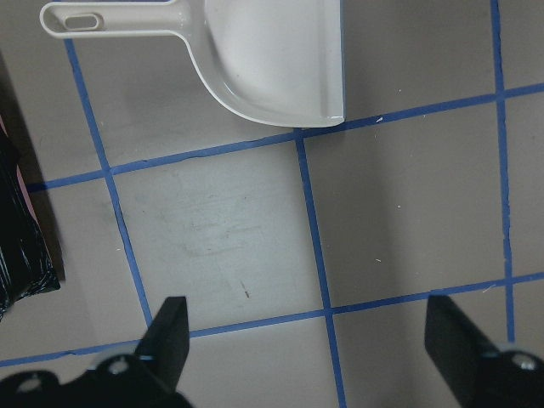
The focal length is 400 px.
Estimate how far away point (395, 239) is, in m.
0.504
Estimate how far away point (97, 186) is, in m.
0.490
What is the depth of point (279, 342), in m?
0.538
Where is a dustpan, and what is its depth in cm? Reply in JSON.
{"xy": [267, 55], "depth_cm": 44.9}
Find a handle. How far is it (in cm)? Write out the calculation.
Location: (120, 19)
Edges: (40, 20), (190, 18)
Apparent size = sqrt((190 - 40)^2 + (20 - 18)^2) = 150 px
Real size ≈ 13.7 cm
Distance from the camera = focal length * real size / apparent size = 400 * 13.7 / 150 = 36.5 cm
